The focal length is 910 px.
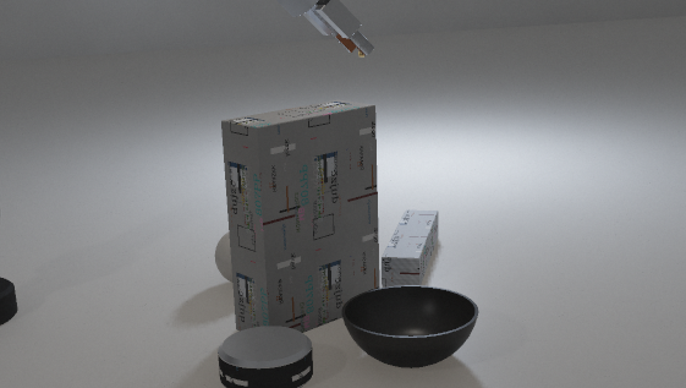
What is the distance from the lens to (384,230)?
125.3 cm

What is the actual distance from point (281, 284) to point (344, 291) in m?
0.088

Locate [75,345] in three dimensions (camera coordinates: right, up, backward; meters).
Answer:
(-0.270, -0.153, -0.914)

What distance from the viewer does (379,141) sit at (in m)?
1.832

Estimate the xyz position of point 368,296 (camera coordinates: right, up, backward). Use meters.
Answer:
(0.026, -0.102, -0.902)

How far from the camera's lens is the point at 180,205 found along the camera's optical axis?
1.417m

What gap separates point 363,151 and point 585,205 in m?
0.527

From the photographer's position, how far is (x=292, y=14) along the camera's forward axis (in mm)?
1157

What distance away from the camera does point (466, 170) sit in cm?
157.0

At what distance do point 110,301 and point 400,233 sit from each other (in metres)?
0.353

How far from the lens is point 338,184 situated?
923 mm

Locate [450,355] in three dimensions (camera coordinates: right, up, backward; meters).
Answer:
(0.099, -0.149, -0.835)

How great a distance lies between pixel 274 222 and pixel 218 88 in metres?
1.793

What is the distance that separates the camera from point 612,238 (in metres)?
1.189

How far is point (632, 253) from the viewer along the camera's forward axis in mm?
1126

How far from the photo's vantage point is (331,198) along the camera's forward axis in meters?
0.921
